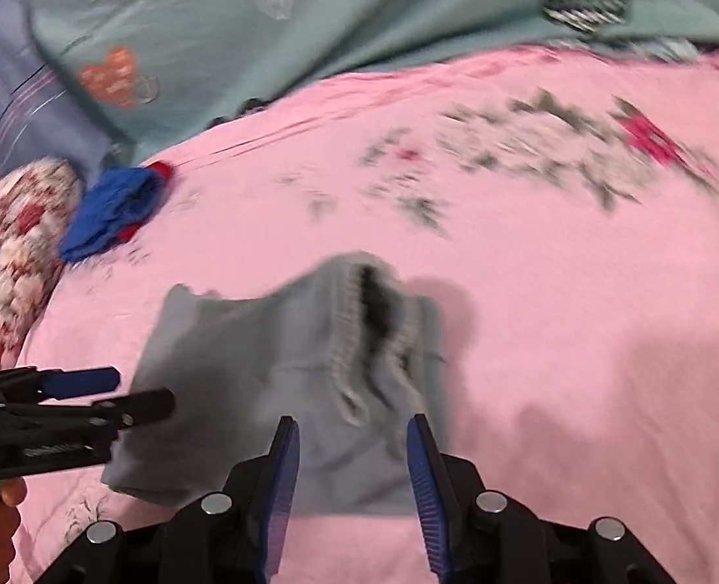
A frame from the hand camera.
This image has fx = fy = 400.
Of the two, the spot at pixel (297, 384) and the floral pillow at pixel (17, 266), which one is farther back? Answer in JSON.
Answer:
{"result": "floral pillow"}
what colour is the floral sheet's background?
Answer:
The sheet's background is pink.
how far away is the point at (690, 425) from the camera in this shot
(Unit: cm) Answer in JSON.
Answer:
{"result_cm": 14.8}
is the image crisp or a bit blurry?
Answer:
It's a bit blurry, with soft detail on the fabric and the printed flowers.
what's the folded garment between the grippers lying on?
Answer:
It's lying on a bed sheet or similar cloth with a floral print.
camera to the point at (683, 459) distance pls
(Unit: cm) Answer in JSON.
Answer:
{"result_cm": 13.9}
